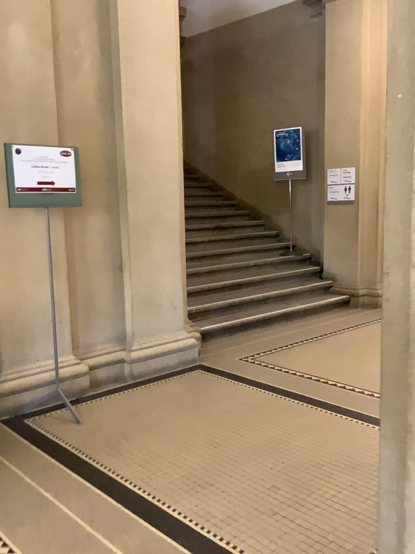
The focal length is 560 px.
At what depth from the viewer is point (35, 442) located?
135 inches

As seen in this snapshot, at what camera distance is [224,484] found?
9.31ft

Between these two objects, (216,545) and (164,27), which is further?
(164,27)

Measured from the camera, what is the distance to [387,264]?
1637 millimetres

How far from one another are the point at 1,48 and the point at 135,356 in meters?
2.44

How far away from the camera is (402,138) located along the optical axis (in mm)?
1497

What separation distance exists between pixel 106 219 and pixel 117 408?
1501 mm

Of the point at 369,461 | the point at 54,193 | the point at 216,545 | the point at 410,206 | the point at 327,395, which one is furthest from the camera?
the point at 327,395

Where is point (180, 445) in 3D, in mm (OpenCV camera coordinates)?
(-161, 994, 3315)

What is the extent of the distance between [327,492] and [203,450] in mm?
803

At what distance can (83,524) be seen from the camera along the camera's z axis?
2524mm

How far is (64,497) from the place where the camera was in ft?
9.05

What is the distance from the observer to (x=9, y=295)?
12.9 feet

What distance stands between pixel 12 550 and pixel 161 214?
114 inches

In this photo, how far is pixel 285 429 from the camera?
11.5 ft

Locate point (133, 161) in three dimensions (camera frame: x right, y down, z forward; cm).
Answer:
(-60, -92, 451)

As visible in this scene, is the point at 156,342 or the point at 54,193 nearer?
the point at 54,193

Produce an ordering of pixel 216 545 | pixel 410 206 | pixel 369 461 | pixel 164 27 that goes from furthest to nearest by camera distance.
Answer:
pixel 164 27, pixel 369 461, pixel 216 545, pixel 410 206

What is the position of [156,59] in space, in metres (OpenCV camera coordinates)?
(-0.41, -1.74, 4.50)

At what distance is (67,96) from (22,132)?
489 mm

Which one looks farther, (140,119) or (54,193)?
(140,119)

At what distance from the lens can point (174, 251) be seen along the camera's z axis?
192 inches

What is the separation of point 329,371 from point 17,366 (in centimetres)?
244
